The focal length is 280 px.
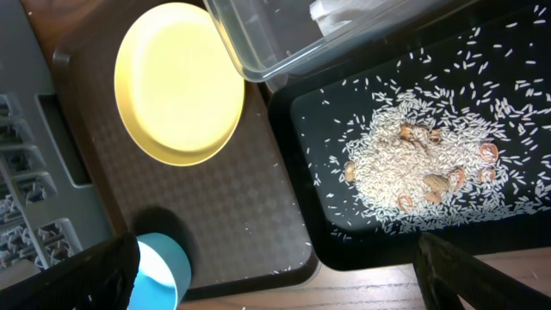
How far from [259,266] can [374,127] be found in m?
0.217

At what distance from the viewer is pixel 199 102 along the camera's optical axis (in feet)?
1.101

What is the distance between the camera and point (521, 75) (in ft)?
0.735

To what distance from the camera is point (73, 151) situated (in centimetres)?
41.7

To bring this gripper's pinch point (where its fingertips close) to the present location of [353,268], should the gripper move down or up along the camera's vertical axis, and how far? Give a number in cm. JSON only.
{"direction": "down", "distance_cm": 8.2}

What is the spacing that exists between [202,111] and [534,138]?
0.321m

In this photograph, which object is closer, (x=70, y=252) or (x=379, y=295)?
(x=379, y=295)

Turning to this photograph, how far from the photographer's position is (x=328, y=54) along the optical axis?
0.261m

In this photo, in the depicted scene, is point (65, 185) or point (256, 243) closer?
point (256, 243)

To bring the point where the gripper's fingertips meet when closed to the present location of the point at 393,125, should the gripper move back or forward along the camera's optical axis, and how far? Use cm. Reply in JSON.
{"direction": "forward", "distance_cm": 16.8}

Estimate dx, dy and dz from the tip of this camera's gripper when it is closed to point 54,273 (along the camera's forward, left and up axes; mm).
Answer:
(-26, 54, 5)

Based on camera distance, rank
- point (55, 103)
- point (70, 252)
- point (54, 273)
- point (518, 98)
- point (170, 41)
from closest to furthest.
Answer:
1. point (54, 273)
2. point (518, 98)
3. point (170, 41)
4. point (70, 252)
5. point (55, 103)

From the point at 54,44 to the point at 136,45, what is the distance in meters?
0.177

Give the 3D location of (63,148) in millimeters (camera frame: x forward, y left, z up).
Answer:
(407, 309, 8)

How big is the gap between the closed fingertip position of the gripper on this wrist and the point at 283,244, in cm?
24.7

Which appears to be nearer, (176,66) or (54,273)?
(54,273)

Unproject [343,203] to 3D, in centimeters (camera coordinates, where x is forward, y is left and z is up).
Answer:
(29.7, -7.4, -5.3)

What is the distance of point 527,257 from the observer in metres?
0.247

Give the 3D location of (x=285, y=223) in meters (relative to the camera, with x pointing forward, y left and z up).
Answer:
(0.325, -0.014, -0.081)

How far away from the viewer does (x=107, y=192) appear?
0.419 meters

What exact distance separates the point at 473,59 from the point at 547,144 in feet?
0.297

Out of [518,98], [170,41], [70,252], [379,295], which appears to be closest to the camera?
[518,98]

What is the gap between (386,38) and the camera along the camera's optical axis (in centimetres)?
24.7

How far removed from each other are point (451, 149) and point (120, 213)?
43.8 cm

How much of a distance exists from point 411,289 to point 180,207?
0.292m

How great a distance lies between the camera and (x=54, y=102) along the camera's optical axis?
0.418 m

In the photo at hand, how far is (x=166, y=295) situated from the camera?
1.286 ft
